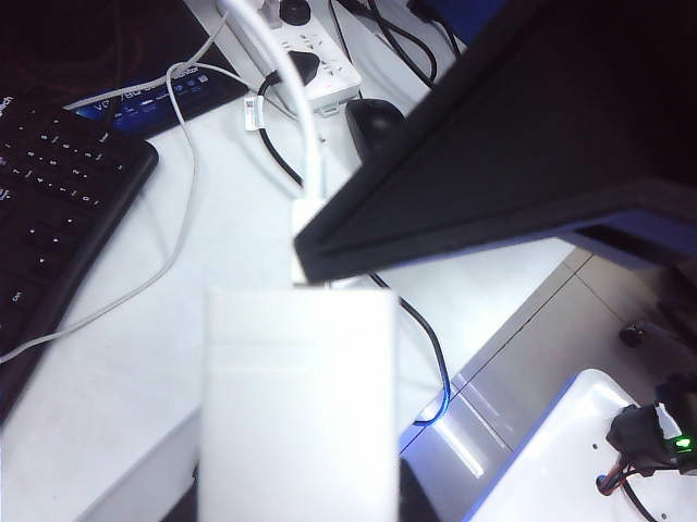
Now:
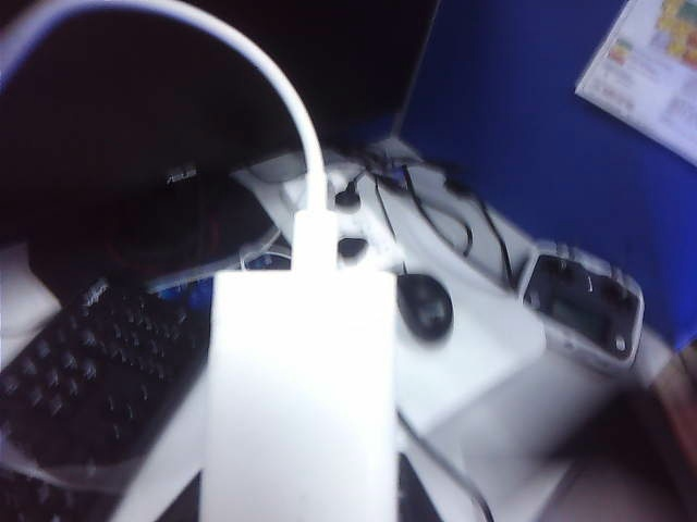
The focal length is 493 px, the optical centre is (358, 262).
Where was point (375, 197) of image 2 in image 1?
[327, 10]
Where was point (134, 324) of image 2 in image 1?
[48, 142]
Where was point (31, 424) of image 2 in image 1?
out of view
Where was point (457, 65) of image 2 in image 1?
out of view
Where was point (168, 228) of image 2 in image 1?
[79, 35]
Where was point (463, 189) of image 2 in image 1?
[429, 14]
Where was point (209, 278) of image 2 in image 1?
[135, 97]
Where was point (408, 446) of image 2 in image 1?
[362, 273]
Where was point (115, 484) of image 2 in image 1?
[47, 307]
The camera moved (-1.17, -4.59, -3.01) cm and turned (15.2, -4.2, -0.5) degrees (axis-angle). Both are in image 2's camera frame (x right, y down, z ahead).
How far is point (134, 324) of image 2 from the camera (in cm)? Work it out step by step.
Match in image 1: (48, 142)
Lens distortion: small
Without the rotation = (48, 142) rotated by (-15.2, 4.2, 0.5) degrees = (104, 275)
Shift in y = 275 − 324 = -49 px
Pixels from centre = 275 − 262 = 13 px
Depth = (focal length × move down − pixels from centre × move ahead) ÷ shift = (493 × (-4.59) − 13 × (-3.01)) ÷ (-49) = (-2262.87 − (-39.13)) ÷ (-49) = -2223.74 ÷ (-49) = 45.4 cm
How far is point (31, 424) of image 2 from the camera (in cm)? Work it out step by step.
Match in image 1: out of view, so can't triangulate
Estimated depth ≈ 38.8 cm
